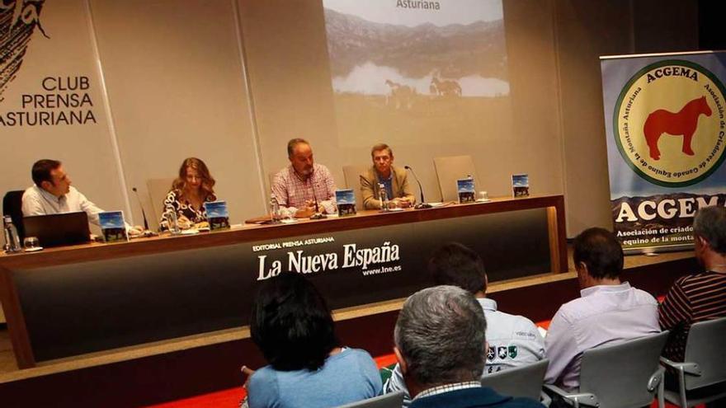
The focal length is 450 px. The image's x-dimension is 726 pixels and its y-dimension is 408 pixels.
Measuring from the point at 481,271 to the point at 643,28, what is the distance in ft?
17.0

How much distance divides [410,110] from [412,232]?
2.02 meters

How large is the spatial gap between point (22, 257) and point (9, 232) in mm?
206

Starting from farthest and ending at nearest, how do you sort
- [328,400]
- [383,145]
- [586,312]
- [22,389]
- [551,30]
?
[551,30] > [383,145] > [22,389] > [586,312] > [328,400]

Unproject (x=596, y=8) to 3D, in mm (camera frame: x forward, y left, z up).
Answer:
(5129, -2659, 2231)

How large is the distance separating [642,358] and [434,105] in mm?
3762

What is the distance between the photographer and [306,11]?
4297mm

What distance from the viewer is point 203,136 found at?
411 cm

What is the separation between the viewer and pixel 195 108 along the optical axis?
4086 millimetres

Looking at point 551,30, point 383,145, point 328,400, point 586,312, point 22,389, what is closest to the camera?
point 328,400

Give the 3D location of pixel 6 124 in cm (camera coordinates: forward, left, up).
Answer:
(356, 282, 63)

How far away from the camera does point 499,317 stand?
1.38 meters

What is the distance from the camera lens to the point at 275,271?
281 centimetres

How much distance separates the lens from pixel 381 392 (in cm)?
120

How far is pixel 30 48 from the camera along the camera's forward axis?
11.8 ft

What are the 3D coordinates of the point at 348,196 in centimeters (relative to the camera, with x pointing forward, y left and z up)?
(296, 9, 5)

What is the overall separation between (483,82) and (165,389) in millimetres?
4190

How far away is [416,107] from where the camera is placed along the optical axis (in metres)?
4.75

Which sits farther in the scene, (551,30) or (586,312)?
(551,30)

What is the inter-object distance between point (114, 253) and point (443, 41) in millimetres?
3774

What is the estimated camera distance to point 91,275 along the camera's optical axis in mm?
2498

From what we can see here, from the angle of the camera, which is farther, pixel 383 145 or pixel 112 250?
pixel 383 145

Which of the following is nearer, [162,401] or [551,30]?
[162,401]
